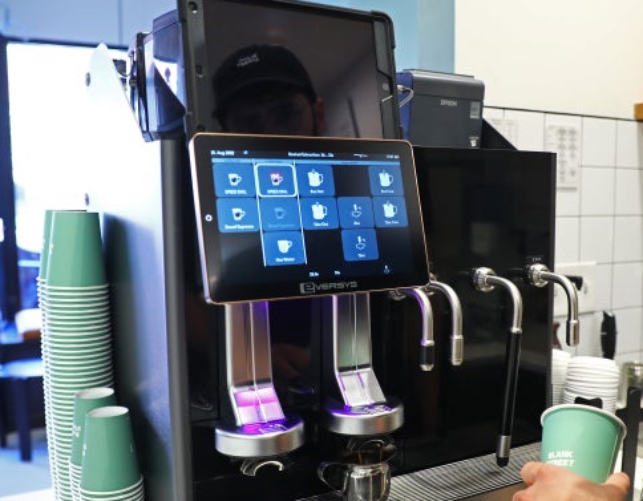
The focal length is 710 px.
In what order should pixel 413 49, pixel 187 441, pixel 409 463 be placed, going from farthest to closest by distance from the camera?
pixel 413 49 → pixel 409 463 → pixel 187 441

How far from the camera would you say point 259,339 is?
81 cm

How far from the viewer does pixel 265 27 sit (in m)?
0.88

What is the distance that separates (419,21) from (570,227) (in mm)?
560

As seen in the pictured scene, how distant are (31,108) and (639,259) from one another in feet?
11.4

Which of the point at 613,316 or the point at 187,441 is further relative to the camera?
the point at 613,316

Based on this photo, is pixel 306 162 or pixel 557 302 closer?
pixel 306 162

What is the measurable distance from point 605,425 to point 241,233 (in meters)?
0.42

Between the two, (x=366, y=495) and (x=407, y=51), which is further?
(x=407, y=51)

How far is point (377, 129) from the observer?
3.06 ft

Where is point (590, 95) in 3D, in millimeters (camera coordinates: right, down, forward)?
(598, -346, 1551)

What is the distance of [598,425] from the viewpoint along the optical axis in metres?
0.69

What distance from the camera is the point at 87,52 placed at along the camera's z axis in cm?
432

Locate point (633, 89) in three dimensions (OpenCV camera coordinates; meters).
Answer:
(0.73, -0.38, 1.63)

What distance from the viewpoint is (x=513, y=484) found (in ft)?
2.94

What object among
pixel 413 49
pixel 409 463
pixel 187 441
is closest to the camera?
pixel 187 441

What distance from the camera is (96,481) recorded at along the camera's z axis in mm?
849

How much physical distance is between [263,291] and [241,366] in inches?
4.2

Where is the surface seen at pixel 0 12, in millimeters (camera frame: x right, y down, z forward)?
(-1694, -1261, 3992)

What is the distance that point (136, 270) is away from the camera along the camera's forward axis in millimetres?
883

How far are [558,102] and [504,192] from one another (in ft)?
2.01

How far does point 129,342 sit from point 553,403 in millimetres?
681

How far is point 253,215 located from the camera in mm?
753
